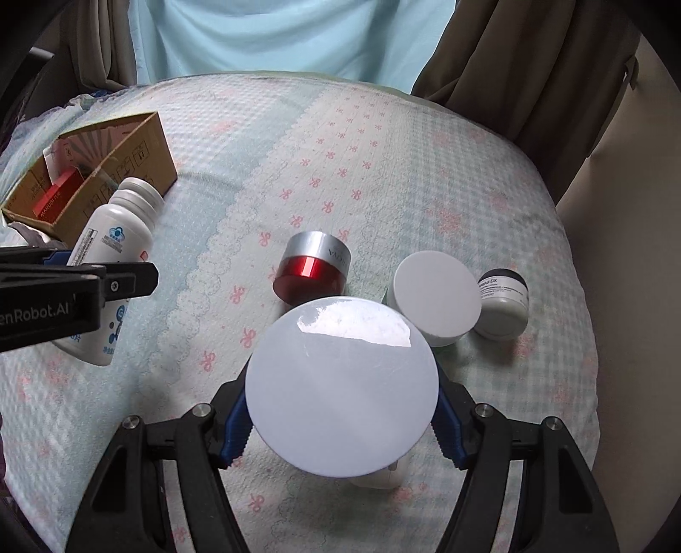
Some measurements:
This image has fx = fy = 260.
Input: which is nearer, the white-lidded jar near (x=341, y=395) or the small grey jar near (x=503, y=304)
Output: the white-lidded jar
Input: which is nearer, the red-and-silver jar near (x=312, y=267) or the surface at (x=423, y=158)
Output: the red-and-silver jar near (x=312, y=267)
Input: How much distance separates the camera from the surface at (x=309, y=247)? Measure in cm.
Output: 18.0 cm
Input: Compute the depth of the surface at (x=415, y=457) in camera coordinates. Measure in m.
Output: 0.159 m
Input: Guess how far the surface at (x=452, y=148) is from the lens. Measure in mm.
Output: 358 mm
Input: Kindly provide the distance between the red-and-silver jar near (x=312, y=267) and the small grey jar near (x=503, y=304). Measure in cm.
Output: 15.0 cm
